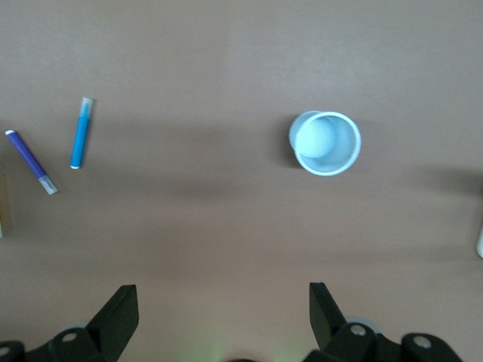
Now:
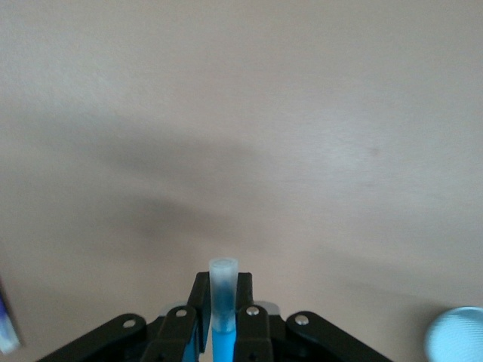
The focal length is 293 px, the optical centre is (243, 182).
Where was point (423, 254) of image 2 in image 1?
[274, 82]
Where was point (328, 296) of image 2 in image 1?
[223, 122]
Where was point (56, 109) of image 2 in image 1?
[35, 39]
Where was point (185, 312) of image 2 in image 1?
on the gripper
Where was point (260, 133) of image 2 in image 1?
[156, 26]
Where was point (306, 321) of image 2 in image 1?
on the gripper
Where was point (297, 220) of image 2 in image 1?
[192, 77]
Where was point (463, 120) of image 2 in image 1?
out of view
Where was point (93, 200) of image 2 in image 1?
[73, 93]
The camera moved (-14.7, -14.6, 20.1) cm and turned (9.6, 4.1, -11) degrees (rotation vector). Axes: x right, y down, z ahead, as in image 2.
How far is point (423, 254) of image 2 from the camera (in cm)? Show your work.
Match in image 1: (274, 82)
Lens distortion: small
Corrected for the turn = (274, 82) rotated by (-9.6, -4.1, 11) degrees = (265, 140)
Disparity in x = 265 - 423 = -158 px
Pixels from centre = 265 - 243 = 22 px
Depth = (focal length × move right - pixels from centre × move ahead) / disparity = (293 × (-14.7) - 22 × 20.1) / (-158) = (-4307.1 - 442.2) / (-158) = -4749.3 / (-158) = 30.1 cm
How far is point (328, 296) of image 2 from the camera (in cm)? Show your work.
Match in image 1: (223, 122)
Lens distortion: small
Corrected for the turn = (223, 122) rotated by (-9.6, -4.1, 11) degrees = (210, 167)
Disparity in y = 167 - 296 = -129 px
Pixels from centre = 167 - 182 = -15 px
Depth = (focal length × move down - pixels from centre × move ahead) / disparity = (293 × (-14.6) - (-15) × 20.1) / (-129) = (-4277.8 - (-301.5)) / (-129) = -3976.3 / (-129) = 30.8 cm
